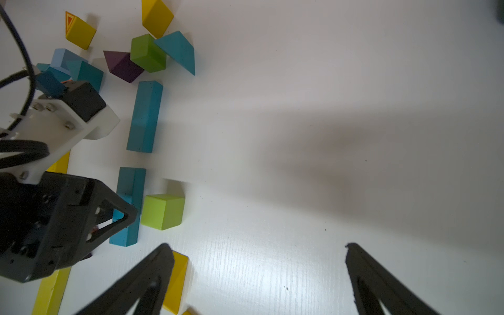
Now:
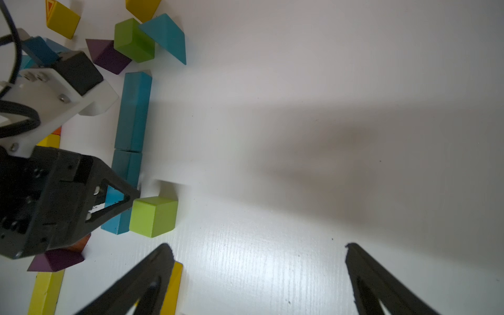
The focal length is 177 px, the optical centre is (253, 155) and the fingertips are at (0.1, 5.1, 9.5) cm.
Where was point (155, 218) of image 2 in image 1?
[165, 212]
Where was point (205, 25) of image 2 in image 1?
[213, 41]
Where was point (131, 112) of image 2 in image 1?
[143, 118]
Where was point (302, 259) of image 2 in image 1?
[298, 249]
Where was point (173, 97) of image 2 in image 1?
[182, 104]
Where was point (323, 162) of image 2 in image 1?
[318, 161]
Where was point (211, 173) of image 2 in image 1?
[216, 172]
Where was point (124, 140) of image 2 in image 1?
[135, 142]
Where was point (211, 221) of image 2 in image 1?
[215, 216]
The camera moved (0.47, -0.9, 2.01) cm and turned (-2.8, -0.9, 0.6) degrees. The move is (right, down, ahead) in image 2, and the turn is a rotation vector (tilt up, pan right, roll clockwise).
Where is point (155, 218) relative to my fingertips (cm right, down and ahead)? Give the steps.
Match in image 1: (165, 212)
Lens distortion: small
Without the rotation = (165, 212) rotated by (2.8, 0.9, -0.6) degrees = (170, 203)
Shift in x = 170 - 155 = 15 px
Pixels from centre = 170 - 253 = -83 px
Depth = (focal length * move right - pixels from centre * move ahead) / shift = (177 * 0.47 - (-83) * 2.01) / 15 = (83.19 - (-166.83)) / 15 = 250.02 / 15 = 16.7 cm
Right of the camera: about -9.3 cm
Down from the camera: about 5.5 cm
Offset = (right, down, depth) - fingertips = (-9.3, 5.5, 16.7) - (0.1, 5.1, 9.5) = (-9.4, 0.4, 7.2) cm
Would closing now pinch that exact spot? no
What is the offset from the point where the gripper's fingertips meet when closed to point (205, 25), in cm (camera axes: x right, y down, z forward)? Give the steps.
Match in image 1: (213, 41)
Lens distortion: small
Without the rotation = (213, 41) rotated by (2.8, 0.9, -0.6) degrees = (213, 29)
Shift in x = 213 - 205 = 8 px, too small to triangulate
Depth: about 20.6 cm
Right of the camera: about -5.6 cm
Down from the camera: about -14.2 cm
Offset = (right, down, depth) - fingertips = (-5.6, -14.2, 20.6) - (0.1, 5.1, 9.5) = (-5.7, -19.3, 11.1) cm
Would closing now pinch that exact spot? no
